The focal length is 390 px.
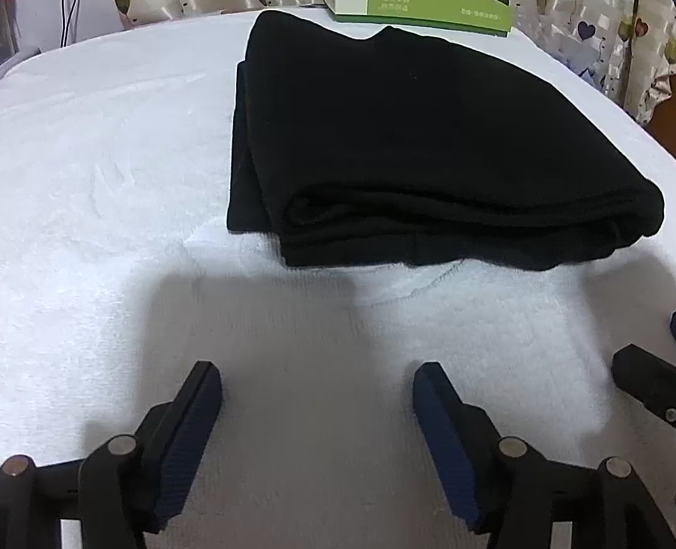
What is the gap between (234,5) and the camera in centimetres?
48.8

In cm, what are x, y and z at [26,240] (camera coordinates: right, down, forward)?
(-16.3, -1.8, 15.4)

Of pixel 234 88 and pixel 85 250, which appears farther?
pixel 234 88

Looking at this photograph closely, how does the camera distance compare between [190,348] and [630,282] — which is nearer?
[190,348]

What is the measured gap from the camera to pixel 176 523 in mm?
90

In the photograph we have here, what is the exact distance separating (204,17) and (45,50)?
1.372 ft

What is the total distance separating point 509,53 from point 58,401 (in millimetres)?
492

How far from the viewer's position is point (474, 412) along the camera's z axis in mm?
91

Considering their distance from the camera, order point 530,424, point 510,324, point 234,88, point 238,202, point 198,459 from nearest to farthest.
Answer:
point 198,459 → point 530,424 → point 510,324 → point 238,202 → point 234,88

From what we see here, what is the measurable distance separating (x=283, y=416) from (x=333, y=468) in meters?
0.023

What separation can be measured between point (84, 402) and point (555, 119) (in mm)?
248

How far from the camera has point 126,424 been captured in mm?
107

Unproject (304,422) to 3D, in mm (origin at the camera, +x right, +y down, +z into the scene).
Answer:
(-10, 46, 114)

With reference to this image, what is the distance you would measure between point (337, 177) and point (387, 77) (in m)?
0.114

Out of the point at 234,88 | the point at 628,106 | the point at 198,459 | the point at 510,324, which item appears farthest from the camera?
the point at 628,106

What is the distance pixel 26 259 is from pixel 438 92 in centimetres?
22.9

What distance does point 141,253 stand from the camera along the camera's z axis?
6.00 inches

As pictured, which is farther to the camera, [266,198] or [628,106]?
[628,106]

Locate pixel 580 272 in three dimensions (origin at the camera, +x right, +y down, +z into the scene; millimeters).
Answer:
(113, 0, 155)

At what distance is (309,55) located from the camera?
198 mm

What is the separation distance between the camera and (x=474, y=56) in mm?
225

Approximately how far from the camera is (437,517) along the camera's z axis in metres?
0.096

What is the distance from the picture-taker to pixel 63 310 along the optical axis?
0.432 feet
